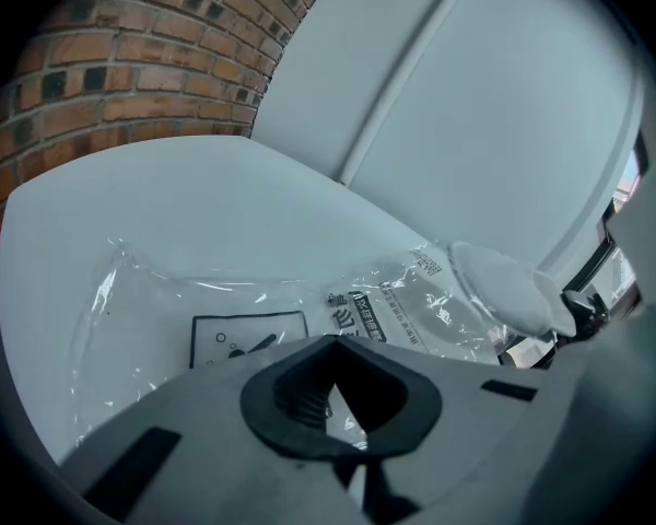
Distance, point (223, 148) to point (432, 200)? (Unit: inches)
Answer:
That's roughly 23.5in.
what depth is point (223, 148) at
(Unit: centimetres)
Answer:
29.2cm.
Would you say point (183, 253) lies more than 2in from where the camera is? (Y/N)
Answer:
Y
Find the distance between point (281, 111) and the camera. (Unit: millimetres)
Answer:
I'd say 427mm.
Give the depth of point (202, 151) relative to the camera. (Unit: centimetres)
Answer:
That's 24.2cm.
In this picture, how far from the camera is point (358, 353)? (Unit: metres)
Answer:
0.081m from the camera.
